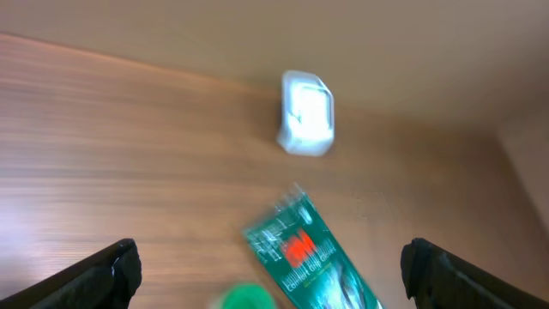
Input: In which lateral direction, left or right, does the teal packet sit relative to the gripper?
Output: Right
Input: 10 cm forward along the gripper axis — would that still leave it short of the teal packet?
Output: Yes
